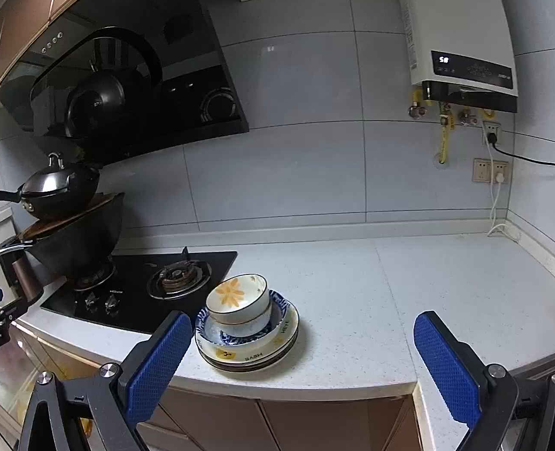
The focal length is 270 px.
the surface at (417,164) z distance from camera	0.754m.
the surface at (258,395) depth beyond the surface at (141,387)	0.334m.
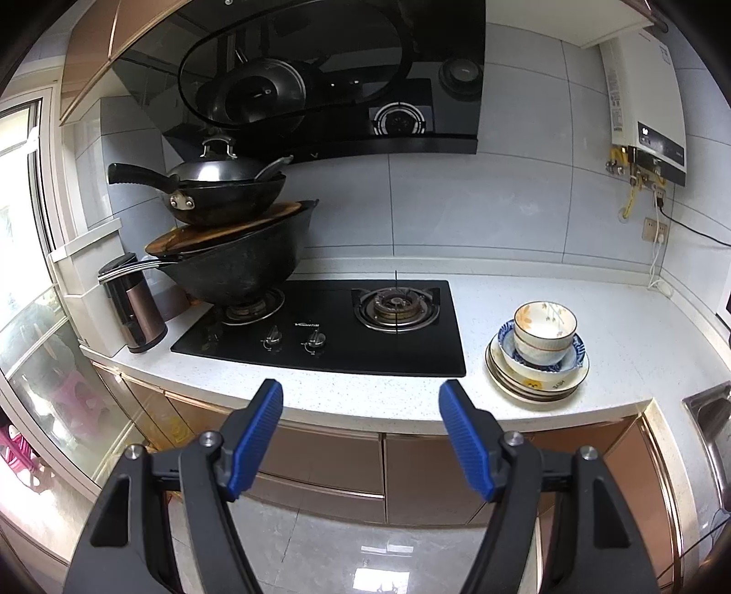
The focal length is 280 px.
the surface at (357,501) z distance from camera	0.678m.
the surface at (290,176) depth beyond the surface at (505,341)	0.344m.
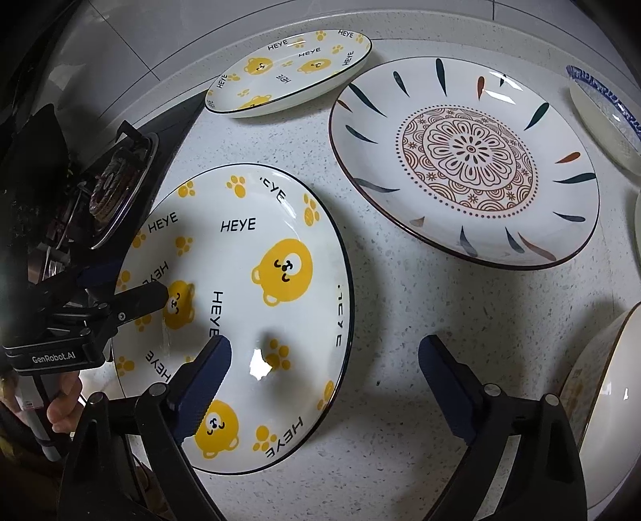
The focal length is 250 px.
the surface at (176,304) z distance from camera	0.166m.
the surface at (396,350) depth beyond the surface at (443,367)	0.043m.
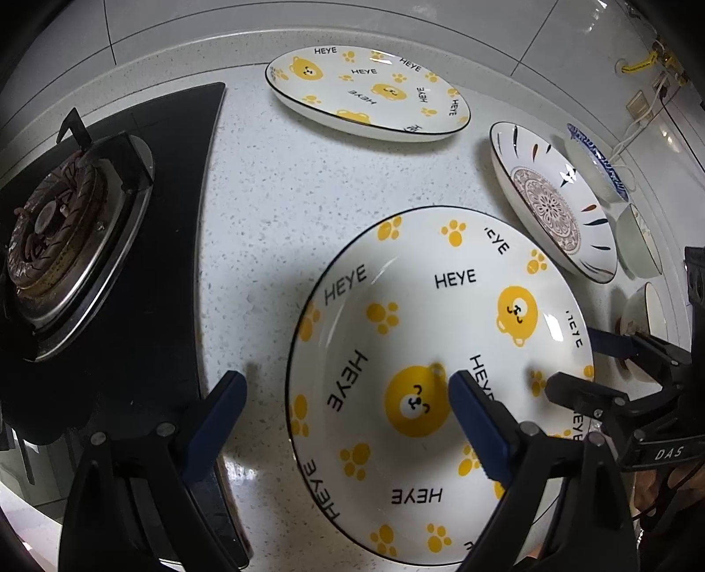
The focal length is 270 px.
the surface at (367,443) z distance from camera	0.119m.
